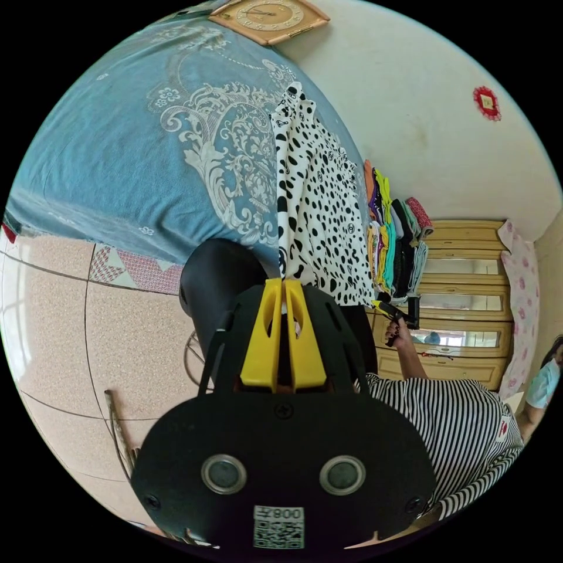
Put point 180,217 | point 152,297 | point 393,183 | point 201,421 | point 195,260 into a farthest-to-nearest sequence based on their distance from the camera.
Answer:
point 393,183, point 152,297, point 195,260, point 180,217, point 201,421

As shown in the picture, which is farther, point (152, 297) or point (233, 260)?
point (152, 297)

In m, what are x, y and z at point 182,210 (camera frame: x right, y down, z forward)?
(-0.135, -0.100, 0.178)

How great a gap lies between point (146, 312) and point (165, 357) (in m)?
0.23

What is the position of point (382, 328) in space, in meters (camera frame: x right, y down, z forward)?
(1.158, 0.495, 1.698)

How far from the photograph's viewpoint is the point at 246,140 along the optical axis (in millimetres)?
235

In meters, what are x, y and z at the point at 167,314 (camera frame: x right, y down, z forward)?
(-0.520, 0.127, 0.615)

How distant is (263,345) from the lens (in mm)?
75

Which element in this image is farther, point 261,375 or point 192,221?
point 192,221

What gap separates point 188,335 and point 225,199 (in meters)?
0.71

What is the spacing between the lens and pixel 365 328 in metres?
0.58

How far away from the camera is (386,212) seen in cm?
92.8

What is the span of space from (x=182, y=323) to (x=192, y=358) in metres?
0.19

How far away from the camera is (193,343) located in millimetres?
704

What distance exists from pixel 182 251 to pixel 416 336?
7.057 feet

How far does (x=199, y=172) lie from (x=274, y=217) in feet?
0.50

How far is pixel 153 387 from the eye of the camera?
0.54 metres

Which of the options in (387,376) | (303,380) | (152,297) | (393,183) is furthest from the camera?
(387,376)

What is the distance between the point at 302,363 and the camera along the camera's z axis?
0.222ft

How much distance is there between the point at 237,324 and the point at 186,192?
7.58 inches

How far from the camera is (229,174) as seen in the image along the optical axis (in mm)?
216

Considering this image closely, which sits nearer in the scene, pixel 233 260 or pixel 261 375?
pixel 261 375

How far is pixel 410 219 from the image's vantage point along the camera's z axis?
115.0cm
